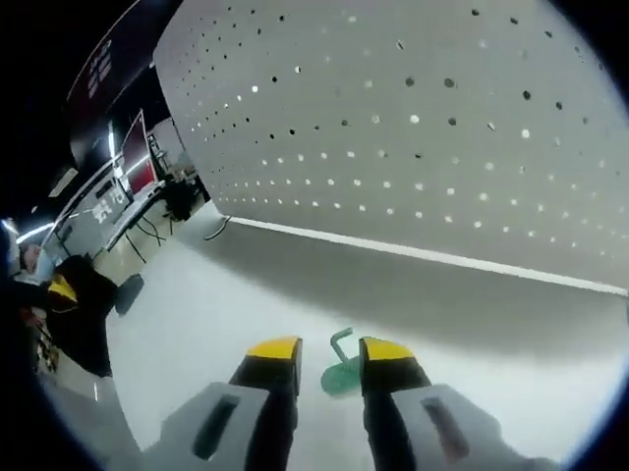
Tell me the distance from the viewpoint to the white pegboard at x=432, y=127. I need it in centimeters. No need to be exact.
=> roughly 10 centimeters
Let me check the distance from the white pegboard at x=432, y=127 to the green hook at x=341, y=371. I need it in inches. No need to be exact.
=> roughly 7 inches
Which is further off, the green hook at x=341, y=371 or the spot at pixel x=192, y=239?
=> the spot at pixel x=192, y=239
